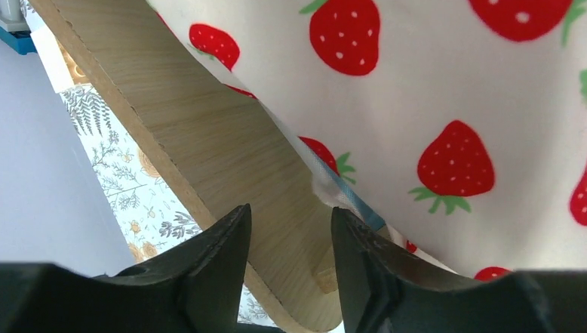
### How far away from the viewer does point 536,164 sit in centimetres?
10.8 cm

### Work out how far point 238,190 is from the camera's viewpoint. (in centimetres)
16.4 cm

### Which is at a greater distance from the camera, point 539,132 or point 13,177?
point 13,177

